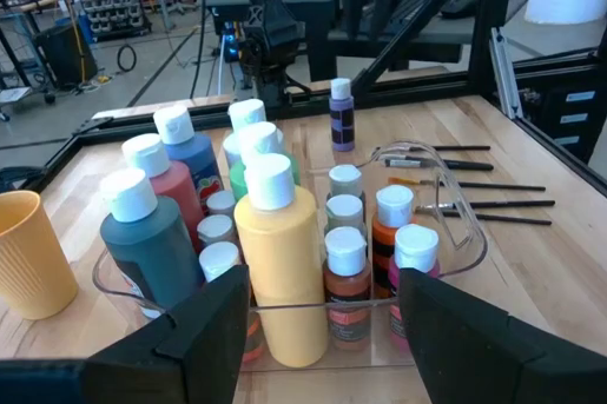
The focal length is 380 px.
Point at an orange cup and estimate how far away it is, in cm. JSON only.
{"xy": [22, 278], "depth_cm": 33.1}
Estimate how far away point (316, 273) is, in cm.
24.3
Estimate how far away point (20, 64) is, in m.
3.667
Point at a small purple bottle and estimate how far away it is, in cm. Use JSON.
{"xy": [342, 100], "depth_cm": 51.7}
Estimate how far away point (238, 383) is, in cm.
29.0
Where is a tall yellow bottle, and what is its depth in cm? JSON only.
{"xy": [275, 212], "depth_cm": 21.5}
